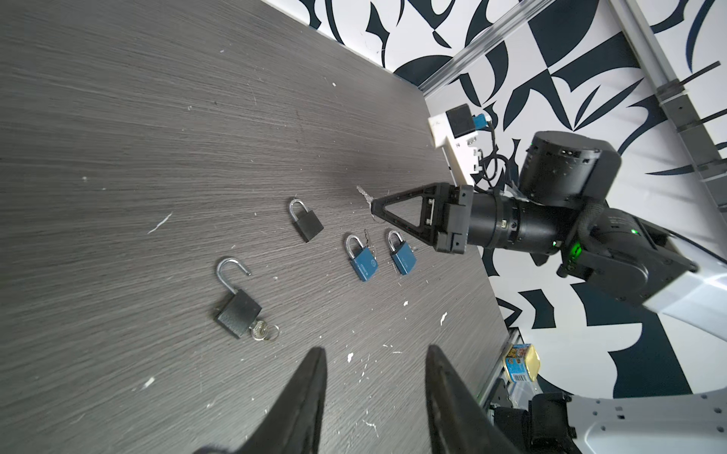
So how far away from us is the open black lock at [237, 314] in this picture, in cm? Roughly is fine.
about 23cm
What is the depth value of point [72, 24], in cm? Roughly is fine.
about 22cm
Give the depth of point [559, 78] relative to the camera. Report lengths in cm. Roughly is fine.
about 62cm
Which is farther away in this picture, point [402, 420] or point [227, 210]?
point [402, 420]
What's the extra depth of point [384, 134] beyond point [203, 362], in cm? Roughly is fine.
about 33cm
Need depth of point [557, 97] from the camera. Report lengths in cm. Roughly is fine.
about 62cm
